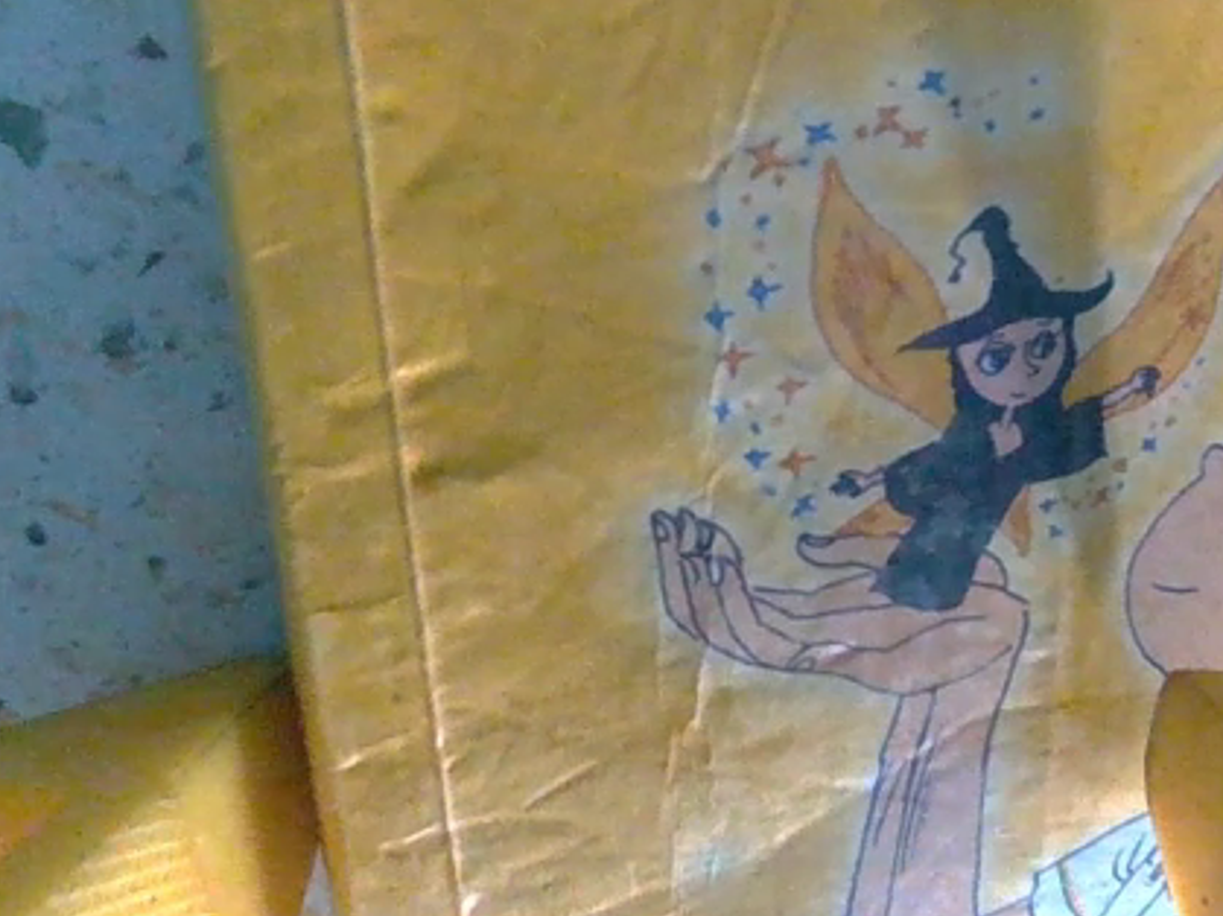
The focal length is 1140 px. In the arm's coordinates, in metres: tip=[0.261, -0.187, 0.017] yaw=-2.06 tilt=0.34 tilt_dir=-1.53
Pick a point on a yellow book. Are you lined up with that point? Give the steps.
Yellow book: at (935, 217)
Going straight down, the gripper lands at: (739, 727)
Offset right in the image ≈ 0.012 m
Offset up in the image ≈ 0.044 m
Image right, in the arm's axes = (cos(yaw), sin(yaw)) = (cos(-2.06), sin(-2.06)) = (-0.470, -0.883)
Image up, in the arm's axes = (-sin(yaw), cos(yaw)) = (0.883, -0.470)
Move = offset right × image right + offset up × image up = 0.012 × (-0.470, -0.883) + 0.044 × (0.883, -0.470) = (0.033, -0.031) m
Goal = tip + move = (0.261, -0.187) + (0.033, -0.031) = (0.294, -0.218) m
Distance to move = √(0.033² + (-0.031)²) = 0.045 m
Lined up (within 0.02 m)? 0.045 ≥ 0.02, so no
